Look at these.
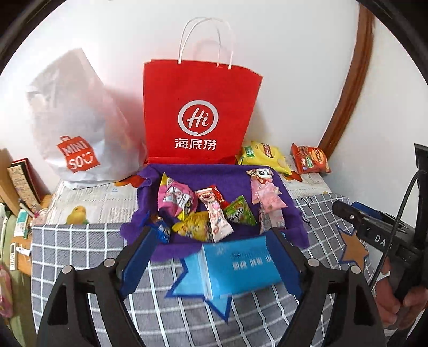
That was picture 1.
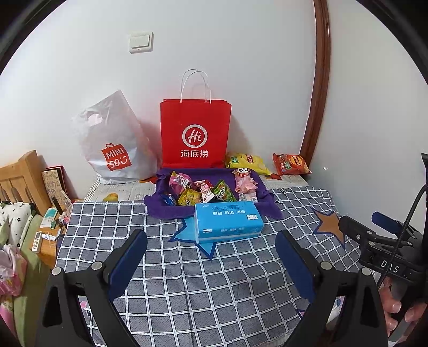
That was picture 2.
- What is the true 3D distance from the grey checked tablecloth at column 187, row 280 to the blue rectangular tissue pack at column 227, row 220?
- ~15.9 centimetres
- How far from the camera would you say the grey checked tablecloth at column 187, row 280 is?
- ~28.6 centimetres
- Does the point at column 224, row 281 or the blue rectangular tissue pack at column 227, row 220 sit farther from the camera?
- the blue rectangular tissue pack at column 227, row 220
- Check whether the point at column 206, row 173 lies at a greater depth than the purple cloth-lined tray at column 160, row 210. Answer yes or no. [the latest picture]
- yes
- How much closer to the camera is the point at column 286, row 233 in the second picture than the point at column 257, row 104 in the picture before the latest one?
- 34.6 centimetres
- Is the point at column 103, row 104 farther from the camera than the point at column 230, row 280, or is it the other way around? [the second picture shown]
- the point at column 103, row 104
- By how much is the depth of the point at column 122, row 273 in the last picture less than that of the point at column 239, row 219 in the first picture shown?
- 25.2 centimetres
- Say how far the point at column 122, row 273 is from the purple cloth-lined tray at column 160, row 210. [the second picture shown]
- ~35.0 centimetres
